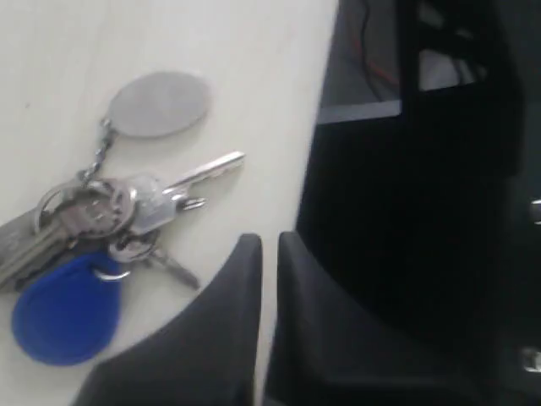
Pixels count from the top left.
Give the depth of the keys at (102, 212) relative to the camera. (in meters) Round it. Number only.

0.14

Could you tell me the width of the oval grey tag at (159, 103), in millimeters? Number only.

25

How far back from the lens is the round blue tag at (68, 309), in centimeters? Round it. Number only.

14

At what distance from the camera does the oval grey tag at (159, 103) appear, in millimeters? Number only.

155

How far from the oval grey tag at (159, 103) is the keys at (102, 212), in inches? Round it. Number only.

2

